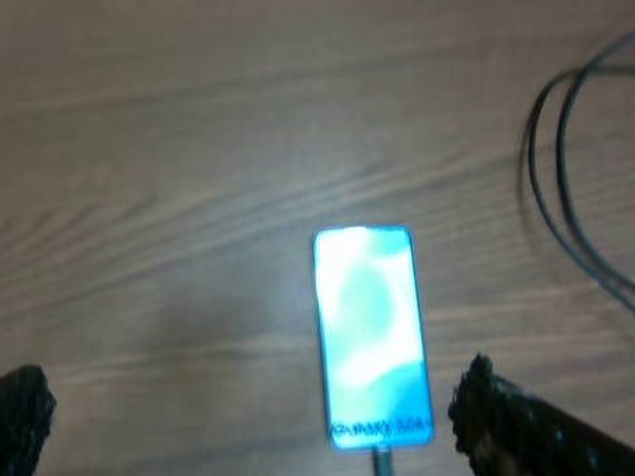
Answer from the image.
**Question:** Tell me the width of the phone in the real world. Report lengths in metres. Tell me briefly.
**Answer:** The width of the phone is 0.075 metres.

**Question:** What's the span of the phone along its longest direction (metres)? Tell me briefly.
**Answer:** At its longest, the phone measures roughly 0.160 metres.

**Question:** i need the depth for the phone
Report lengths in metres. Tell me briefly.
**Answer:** The phone has a depth from the camera of 0.322 metres.

